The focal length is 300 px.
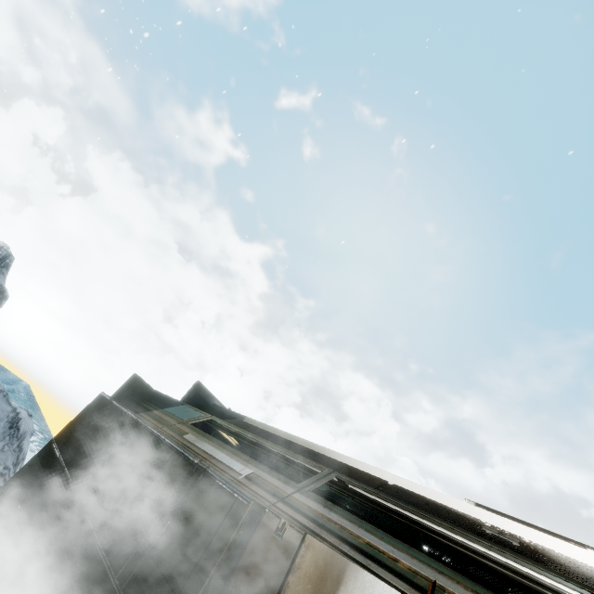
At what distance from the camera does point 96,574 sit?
3.72 m

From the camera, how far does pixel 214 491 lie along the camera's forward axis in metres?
3.80

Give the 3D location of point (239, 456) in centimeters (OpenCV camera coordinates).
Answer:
(-94, 263, 491)

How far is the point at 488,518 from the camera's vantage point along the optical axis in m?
4.68

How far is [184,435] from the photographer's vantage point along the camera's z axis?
5.75 metres

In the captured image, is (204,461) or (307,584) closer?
(307,584)

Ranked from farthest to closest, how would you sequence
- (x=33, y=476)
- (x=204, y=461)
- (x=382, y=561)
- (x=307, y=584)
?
(x=33, y=476) > (x=204, y=461) > (x=382, y=561) > (x=307, y=584)

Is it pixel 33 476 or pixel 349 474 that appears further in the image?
pixel 33 476

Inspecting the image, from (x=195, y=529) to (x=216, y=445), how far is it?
1.85m

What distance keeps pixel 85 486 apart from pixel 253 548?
3.93 meters

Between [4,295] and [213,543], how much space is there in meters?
12.8

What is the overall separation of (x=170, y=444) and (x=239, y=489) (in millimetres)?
2011

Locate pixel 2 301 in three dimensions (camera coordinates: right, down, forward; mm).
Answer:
(-10829, 153, 10914)

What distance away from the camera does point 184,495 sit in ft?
13.1

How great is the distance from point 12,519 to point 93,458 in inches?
68.8

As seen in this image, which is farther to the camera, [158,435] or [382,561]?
[158,435]

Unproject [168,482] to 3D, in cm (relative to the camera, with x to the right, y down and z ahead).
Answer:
(-188, 271, 435)

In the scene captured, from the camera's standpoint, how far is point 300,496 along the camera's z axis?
3809mm

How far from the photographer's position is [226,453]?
5012 mm

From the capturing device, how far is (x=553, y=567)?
11.7ft

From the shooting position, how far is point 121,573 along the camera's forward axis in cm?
356

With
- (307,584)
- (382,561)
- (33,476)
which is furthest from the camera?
(33,476)

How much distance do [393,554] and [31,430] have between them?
16055 mm
